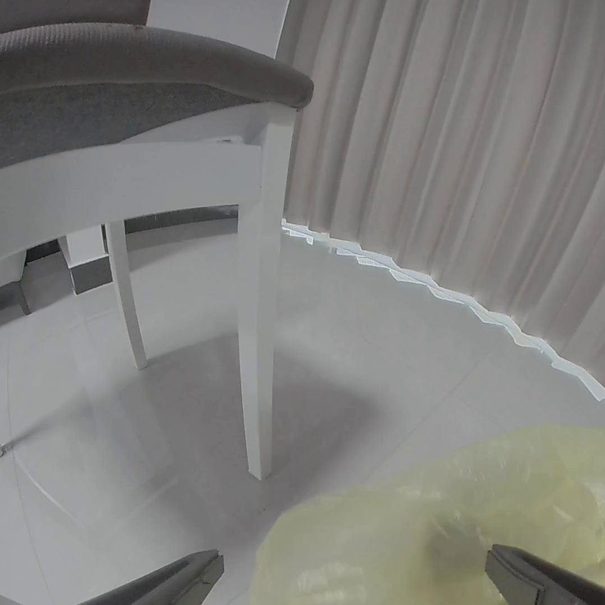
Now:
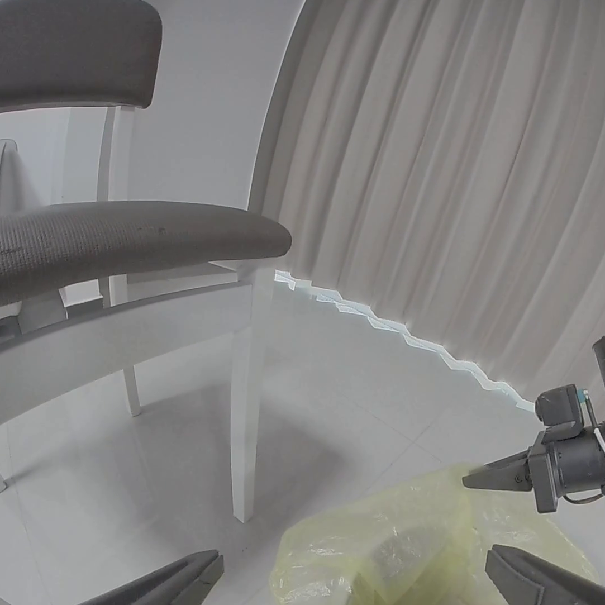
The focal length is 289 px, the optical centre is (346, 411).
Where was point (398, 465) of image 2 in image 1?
[434, 418]
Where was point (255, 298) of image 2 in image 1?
[264, 163]
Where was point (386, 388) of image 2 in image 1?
[416, 338]
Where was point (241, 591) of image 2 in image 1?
[258, 561]
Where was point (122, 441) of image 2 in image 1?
[125, 396]
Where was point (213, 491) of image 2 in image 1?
[225, 446]
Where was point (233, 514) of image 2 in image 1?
[249, 470]
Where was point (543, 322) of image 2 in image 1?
[582, 272]
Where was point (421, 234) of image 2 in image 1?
[447, 179]
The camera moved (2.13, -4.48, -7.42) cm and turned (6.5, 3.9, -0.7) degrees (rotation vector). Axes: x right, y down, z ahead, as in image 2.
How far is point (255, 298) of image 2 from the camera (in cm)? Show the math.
In image 1: (264, 163)
Lens distortion: too large to triangulate
Depth ~ 24.7 cm
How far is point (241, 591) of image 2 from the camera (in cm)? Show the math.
In image 1: (258, 561)
Lens distortion: too large to triangulate
Depth ~ 37.1 cm
